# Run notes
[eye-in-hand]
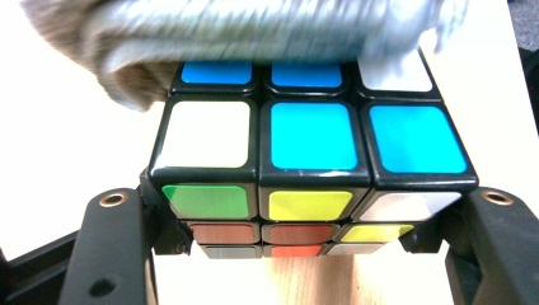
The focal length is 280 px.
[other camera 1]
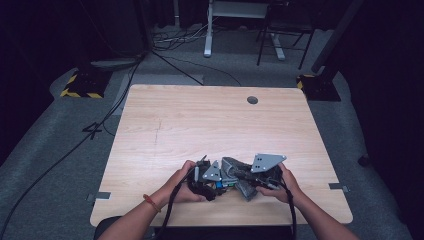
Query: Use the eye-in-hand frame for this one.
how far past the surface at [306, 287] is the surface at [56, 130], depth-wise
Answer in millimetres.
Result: 47 millimetres
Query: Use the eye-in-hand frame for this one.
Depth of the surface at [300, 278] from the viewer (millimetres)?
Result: 120 millimetres
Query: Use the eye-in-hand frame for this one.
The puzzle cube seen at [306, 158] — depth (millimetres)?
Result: 60 millimetres
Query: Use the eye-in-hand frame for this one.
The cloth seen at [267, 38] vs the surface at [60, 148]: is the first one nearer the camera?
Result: Yes
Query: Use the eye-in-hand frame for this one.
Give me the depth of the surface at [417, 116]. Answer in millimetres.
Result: 67 millimetres
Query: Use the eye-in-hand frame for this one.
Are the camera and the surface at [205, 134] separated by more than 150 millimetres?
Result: No
